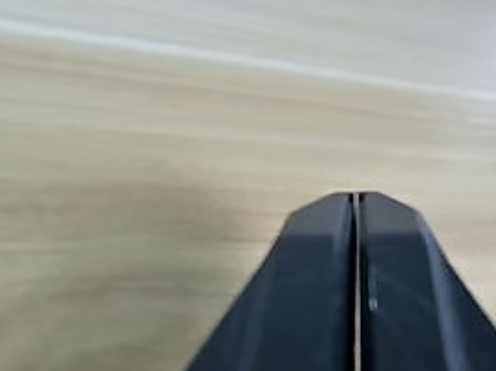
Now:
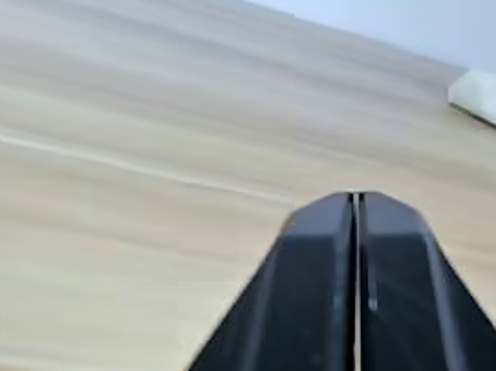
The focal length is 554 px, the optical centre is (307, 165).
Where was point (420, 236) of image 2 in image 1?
on the gripper
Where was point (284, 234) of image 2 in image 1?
on the gripper
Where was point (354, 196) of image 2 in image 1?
on the gripper
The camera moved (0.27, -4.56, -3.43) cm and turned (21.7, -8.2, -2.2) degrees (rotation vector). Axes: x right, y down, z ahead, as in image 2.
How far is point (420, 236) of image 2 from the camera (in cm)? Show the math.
Match in image 1: it moves with the camera, so can't triangulate
Depth ≈ 7.7 cm
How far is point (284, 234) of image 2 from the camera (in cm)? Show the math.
Match in image 1: it moves with the camera, so can't triangulate
Depth ≈ 7.9 cm
